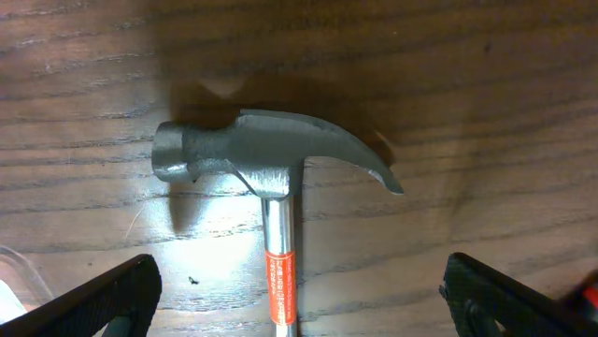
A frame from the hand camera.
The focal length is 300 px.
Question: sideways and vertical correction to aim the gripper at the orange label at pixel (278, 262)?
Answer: left 0.5 centimetres, then up 0.4 centimetres

